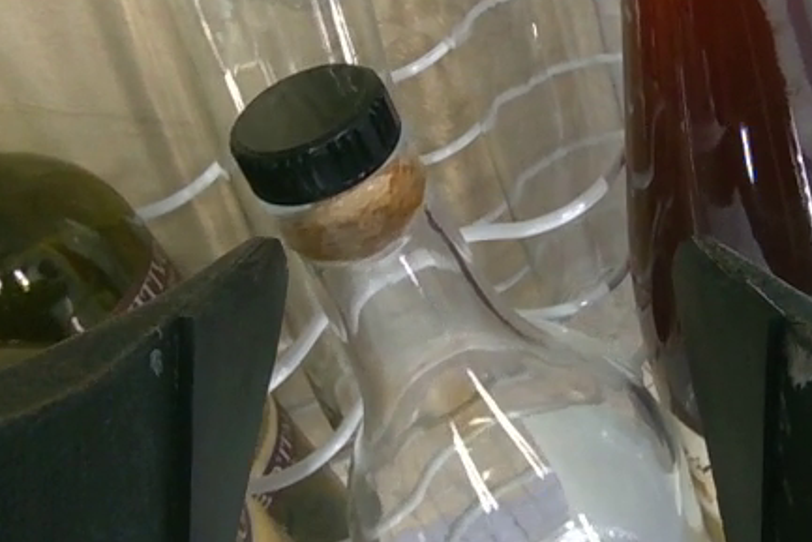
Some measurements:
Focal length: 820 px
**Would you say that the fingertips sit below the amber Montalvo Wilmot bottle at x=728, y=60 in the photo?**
yes

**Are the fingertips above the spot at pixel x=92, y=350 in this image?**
yes

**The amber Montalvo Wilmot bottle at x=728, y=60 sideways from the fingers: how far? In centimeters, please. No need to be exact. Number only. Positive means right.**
5

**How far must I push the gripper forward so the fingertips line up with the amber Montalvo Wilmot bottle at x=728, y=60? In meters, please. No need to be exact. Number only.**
0.04

